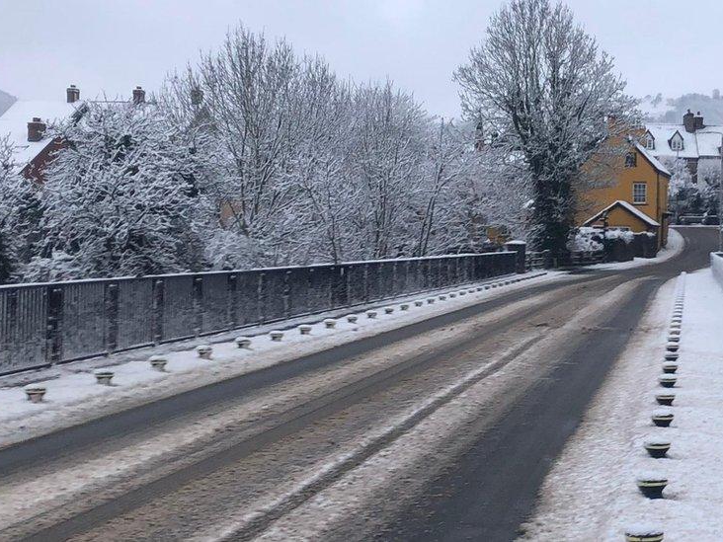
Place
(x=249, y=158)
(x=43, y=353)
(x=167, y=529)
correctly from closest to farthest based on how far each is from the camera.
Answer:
(x=167, y=529), (x=43, y=353), (x=249, y=158)

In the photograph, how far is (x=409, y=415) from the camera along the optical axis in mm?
10439

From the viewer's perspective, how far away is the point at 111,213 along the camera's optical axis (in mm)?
20909

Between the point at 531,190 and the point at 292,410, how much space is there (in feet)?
145

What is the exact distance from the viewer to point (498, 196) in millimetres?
49932

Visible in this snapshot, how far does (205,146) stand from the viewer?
28069 millimetres

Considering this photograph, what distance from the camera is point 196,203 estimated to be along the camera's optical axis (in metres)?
22.3

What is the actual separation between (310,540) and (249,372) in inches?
315

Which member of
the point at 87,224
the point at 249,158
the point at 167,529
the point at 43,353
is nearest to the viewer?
the point at 167,529

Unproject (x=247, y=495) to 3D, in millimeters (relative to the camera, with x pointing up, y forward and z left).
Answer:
(-1746, 7189, 888)

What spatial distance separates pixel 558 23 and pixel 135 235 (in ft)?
124

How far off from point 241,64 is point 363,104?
2018 cm

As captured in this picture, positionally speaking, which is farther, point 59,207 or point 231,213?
point 231,213

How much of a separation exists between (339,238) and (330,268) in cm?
1217

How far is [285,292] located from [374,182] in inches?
750

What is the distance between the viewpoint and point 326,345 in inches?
686

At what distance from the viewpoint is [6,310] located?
12969 millimetres

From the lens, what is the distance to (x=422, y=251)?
42121 millimetres

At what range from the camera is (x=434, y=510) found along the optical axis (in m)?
6.82

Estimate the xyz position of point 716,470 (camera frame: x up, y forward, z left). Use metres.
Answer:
(-1.70, 7.79, -3.02)

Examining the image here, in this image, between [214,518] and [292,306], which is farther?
[292,306]

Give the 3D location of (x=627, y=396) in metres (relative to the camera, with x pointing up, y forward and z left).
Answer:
(-1.60, 11.72, -3.40)

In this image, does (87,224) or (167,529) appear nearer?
(167,529)
